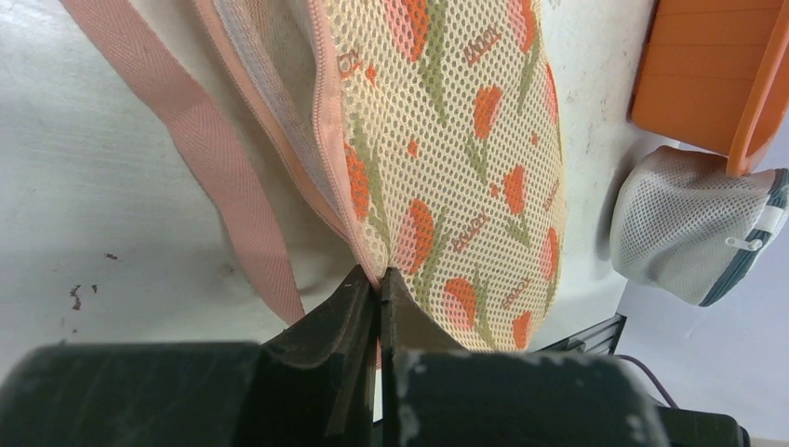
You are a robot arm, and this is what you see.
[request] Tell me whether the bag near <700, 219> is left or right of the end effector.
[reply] right
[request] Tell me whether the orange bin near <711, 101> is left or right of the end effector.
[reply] right
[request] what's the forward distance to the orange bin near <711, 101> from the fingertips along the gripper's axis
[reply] 22.9 cm
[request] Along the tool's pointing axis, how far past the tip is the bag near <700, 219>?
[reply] 17.7 cm
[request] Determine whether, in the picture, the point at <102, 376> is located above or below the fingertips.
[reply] below
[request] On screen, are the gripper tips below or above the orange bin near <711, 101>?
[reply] below
